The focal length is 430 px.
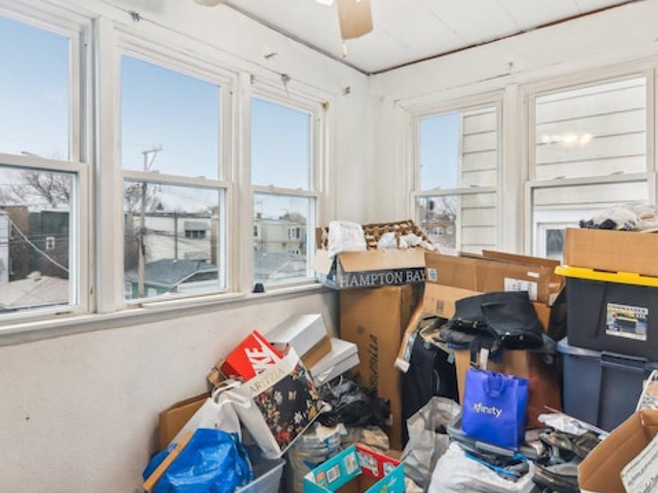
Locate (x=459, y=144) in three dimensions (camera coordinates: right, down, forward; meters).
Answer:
(0.98, -0.78, 3.35)

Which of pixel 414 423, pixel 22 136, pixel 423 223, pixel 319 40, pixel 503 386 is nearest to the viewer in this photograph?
pixel 22 136

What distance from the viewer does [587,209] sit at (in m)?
2.89

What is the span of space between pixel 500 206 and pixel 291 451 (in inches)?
83.3

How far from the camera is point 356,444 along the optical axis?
2.24m

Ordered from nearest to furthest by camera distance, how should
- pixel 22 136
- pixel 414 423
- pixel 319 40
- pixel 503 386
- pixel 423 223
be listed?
pixel 22 136 < pixel 503 386 < pixel 414 423 < pixel 319 40 < pixel 423 223

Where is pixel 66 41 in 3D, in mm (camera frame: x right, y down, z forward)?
(-1185, -924, 1809)

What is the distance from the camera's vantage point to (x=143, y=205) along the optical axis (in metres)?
2.09

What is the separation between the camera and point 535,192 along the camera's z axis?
3026 mm

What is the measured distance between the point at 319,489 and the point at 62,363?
1.19m

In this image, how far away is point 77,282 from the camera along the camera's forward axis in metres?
1.82

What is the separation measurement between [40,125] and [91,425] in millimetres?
1317

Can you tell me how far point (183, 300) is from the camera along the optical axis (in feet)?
7.23

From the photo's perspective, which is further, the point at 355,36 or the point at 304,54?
the point at 304,54

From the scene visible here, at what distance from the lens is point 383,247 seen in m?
2.93

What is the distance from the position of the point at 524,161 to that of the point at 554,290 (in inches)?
41.1

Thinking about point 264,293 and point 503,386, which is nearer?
point 503,386

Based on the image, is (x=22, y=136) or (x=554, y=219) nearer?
(x=22, y=136)

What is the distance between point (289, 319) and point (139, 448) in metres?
1.12

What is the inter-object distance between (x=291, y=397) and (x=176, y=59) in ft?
6.15

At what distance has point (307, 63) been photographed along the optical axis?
118 inches

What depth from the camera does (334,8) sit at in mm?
2508

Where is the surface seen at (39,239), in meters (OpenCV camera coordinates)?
(-1.24, -0.03, 1.72)
